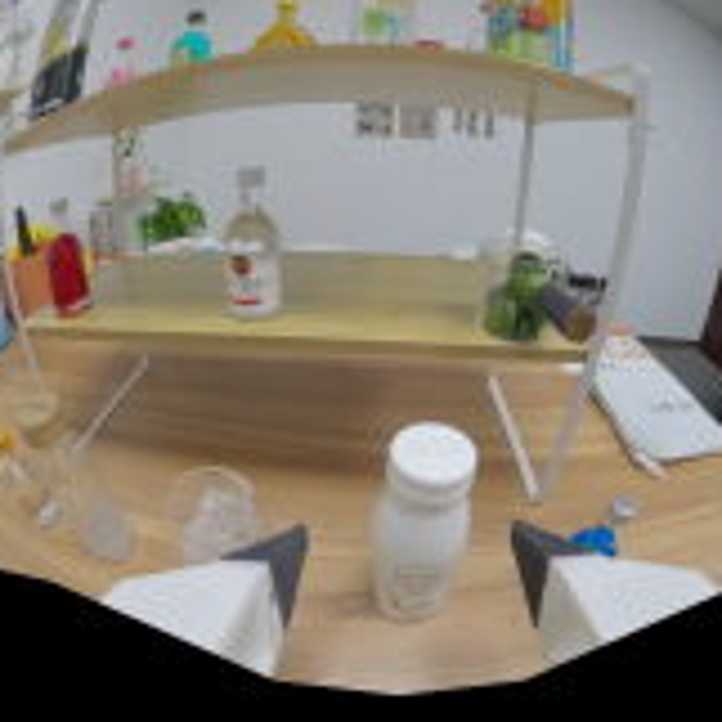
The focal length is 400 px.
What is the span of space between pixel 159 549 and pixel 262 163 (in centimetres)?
199.2

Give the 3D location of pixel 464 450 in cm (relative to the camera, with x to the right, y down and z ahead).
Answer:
(4.5, 4.0, 16.6)

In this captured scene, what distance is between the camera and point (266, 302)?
25.0 cm

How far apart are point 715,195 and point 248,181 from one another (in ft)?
9.705

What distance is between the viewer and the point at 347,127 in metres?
1.716

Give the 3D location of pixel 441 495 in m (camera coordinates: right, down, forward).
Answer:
(0.032, 0.056, 0.154)

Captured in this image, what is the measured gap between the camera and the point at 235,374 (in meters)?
0.493

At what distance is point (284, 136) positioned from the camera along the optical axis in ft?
5.740

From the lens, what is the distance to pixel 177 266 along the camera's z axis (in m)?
0.370

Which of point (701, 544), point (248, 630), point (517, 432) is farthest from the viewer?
point (517, 432)

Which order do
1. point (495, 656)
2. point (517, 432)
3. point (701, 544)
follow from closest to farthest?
point (495, 656) < point (701, 544) < point (517, 432)

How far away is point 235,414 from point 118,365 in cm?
23.7

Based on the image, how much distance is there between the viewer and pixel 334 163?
1.816m

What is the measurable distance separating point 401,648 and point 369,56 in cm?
35.0

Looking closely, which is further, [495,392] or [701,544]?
[495,392]

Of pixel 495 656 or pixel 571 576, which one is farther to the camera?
pixel 495 656

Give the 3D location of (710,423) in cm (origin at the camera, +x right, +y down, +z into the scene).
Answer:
(45.8, 9.2, 35.7)

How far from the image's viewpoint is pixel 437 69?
0.529 feet

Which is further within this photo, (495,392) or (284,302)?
(495,392)

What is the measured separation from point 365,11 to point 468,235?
195.5 cm

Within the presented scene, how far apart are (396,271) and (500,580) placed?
28.1 cm

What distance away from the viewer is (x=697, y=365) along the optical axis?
196.9cm

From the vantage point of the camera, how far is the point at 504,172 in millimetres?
1771
